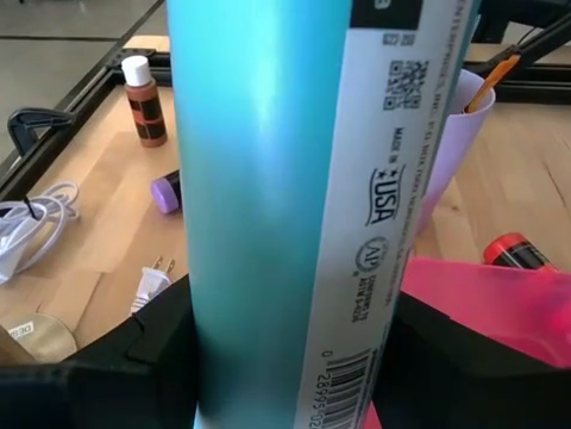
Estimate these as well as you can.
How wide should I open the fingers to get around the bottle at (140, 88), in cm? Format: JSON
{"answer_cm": 3.2}
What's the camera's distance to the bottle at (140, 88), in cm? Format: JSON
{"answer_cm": 41.0}
